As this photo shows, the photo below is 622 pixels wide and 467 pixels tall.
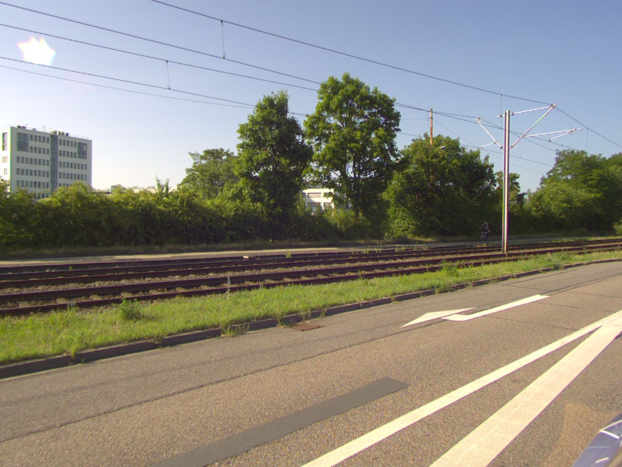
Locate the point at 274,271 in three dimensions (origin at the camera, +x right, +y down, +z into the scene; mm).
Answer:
(-1177, 1154, 13660)

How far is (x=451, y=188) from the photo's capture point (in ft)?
129

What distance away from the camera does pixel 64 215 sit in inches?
725

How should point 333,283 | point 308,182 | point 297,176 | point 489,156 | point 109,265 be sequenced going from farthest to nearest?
1. point 489,156
2. point 308,182
3. point 297,176
4. point 109,265
5. point 333,283

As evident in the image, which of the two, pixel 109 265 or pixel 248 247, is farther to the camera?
pixel 248 247

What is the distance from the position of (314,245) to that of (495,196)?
2360 centimetres

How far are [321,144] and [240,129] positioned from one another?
9.23 metres

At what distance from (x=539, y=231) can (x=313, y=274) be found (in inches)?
1865

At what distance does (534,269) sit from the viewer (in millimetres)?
14141

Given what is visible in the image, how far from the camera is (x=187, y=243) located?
75.3 ft

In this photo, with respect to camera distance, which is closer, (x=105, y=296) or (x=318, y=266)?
(x=105, y=296)

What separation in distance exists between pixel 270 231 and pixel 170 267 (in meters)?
12.8

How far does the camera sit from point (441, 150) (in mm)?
37625

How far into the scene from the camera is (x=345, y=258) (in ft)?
56.5

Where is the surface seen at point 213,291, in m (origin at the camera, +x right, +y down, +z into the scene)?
(-2.18, 1.23, 9.41)

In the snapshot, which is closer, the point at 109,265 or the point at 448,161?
the point at 109,265

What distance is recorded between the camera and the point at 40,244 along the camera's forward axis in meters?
18.0

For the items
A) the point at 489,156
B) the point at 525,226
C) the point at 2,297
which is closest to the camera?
the point at 2,297

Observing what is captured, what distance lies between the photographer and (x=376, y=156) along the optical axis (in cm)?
3105

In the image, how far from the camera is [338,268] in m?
14.2

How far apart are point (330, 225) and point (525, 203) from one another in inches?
1174

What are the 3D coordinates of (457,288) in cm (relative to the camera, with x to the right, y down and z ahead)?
(338, 122, 1048)

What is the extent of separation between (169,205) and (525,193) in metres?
42.0
